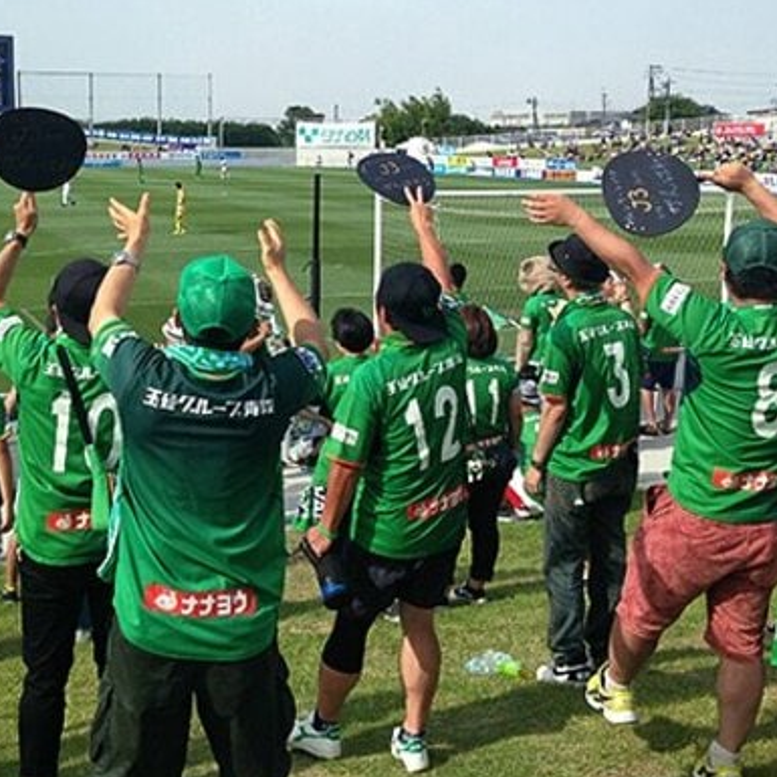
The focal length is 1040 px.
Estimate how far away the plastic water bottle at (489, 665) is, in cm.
506.2
